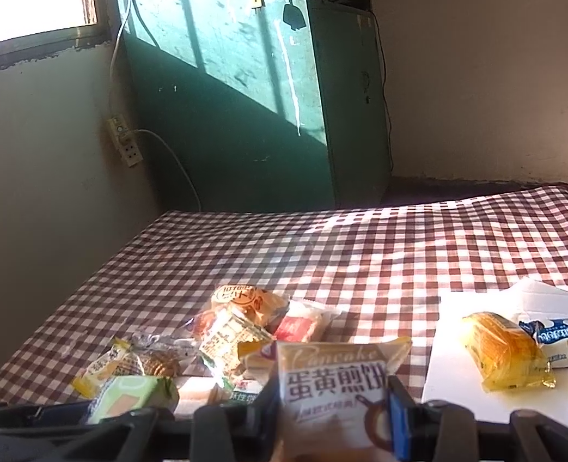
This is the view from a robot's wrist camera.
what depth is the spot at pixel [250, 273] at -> roughly 0.575 metres
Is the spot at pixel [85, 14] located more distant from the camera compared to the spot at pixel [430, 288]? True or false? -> true
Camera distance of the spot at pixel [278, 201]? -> roughly 1.117 metres
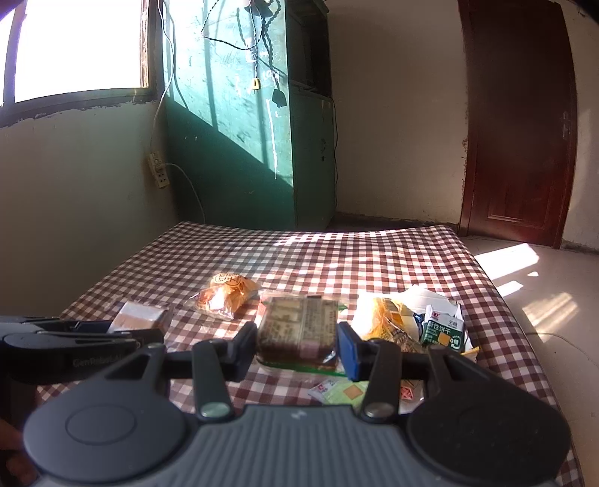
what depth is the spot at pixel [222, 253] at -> roughly 0.651 metres
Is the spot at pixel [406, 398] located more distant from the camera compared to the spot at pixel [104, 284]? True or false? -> false
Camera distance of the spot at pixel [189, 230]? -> roughly 0.825 metres
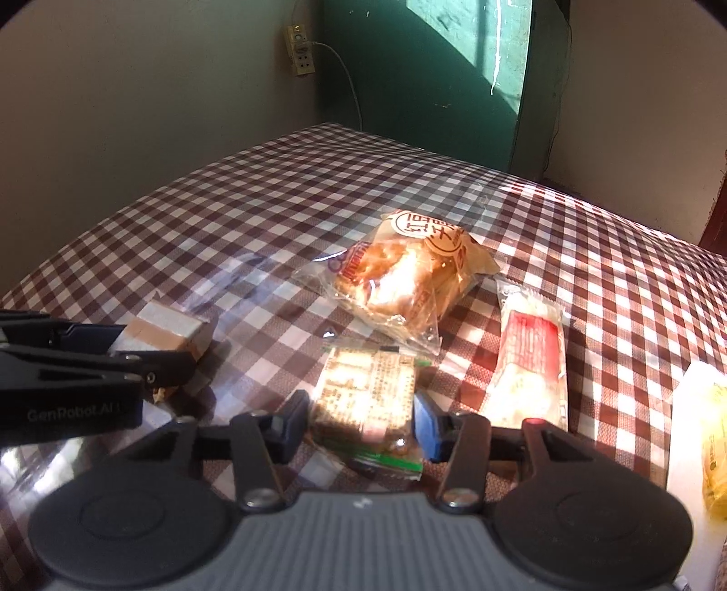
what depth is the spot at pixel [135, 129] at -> roughly 0.496 metres
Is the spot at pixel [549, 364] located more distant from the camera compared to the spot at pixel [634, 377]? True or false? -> false
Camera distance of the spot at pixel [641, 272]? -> roughly 0.261 metres
